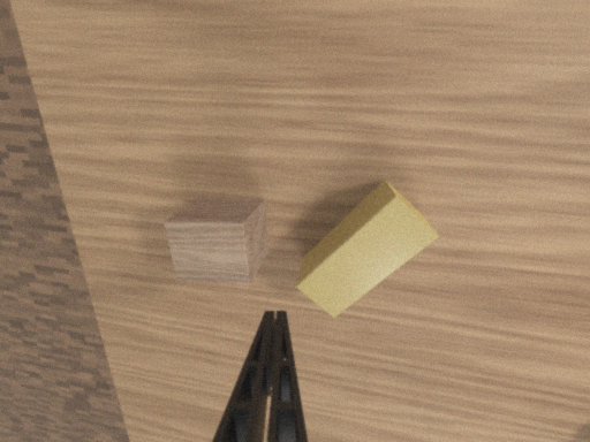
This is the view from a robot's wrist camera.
How far sideways, vertically and forward or back is the block seen at (363,250) from the tool tip?
=> 4.7 centimeters to the right; 1.5 centimeters up; 4.3 centimeters forward.
Exercise: find the lateral displacement from the fingertips to the surface at (470,362).
=> 14.8 centimeters to the right.
Tell me which way, left or right, the TCP should go for the surface at (195,280).
=> Left.
How far does the arm still need to advance before the fingertips are even with the surface at (470,362)?
=> Around 6.8 centimeters.
The surface at (186,152), relative to the gripper: left side or right side?
=> Left.
Along the gripper's own up/down axis, how far is the surface at (470,362) from the gripper's pointing line?
=> 9.7 centimeters down.
Going 7 centimeters along the direction the fingers point: short of the surface at (186,152) still?
=> Yes.
